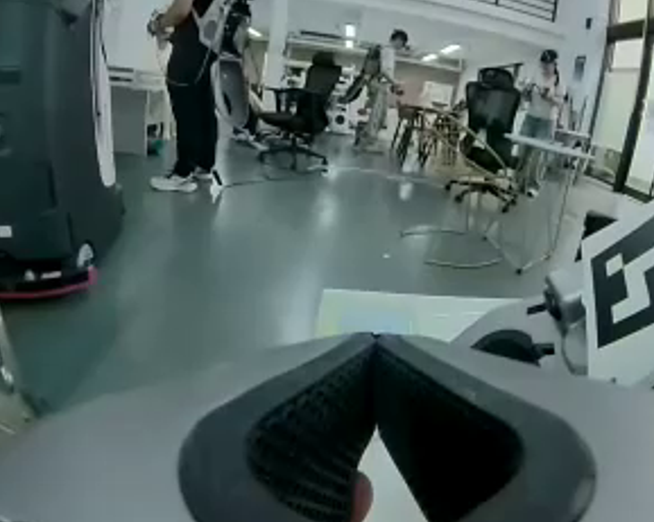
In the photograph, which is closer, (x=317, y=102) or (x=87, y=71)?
(x=87, y=71)

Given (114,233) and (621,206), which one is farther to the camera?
(621,206)

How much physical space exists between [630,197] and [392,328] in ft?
17.197

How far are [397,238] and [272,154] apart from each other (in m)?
1.839

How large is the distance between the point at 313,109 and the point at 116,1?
6.150 feet

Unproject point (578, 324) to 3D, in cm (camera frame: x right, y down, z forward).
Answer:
(11.6, 3.6, 14.0)

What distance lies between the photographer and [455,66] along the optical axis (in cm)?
454.9

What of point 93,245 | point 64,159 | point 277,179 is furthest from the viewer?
point 277,179

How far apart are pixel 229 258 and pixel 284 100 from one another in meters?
2.182

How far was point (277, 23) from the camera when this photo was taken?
4329 millimetres

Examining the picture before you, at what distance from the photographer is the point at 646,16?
266.5 centimetres

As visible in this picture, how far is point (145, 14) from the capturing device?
2.397 m

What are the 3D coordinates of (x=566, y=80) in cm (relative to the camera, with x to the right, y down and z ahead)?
(395.5, -280.5, 423.7)

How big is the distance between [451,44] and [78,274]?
5.655 m

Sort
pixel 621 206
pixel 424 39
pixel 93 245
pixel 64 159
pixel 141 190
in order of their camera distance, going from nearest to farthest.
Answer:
pixel 64 159 → pixel 93 245 → pixel 141 190 → pixel 621 206 → pixel 424 39

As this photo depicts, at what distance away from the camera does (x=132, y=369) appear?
87.9 centimetres

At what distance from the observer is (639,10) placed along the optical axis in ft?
9.094

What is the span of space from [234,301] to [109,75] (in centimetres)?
181.7

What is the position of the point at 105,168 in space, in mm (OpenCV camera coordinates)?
(-874, -318, 1199)

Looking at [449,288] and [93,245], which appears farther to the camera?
[449,288]

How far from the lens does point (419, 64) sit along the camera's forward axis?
4549 millimetres

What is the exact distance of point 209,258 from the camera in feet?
4.705

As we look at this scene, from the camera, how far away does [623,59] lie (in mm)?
3350
